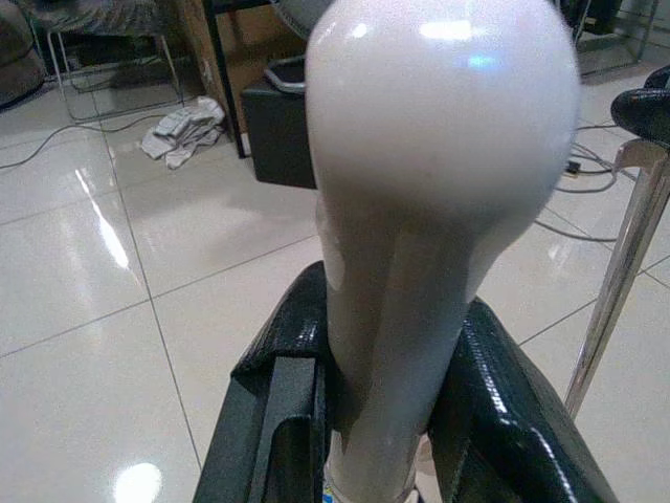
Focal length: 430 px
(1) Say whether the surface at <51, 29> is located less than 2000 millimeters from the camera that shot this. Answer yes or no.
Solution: yes
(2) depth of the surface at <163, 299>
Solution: around 98.9 centimeters
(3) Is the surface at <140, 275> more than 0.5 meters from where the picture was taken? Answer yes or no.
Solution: yes
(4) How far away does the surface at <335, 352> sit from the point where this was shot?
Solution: around 6.5 centimeters
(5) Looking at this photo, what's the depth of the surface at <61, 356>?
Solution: around 89.3 centimeters
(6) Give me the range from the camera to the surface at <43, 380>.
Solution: around 85.6 centimeters
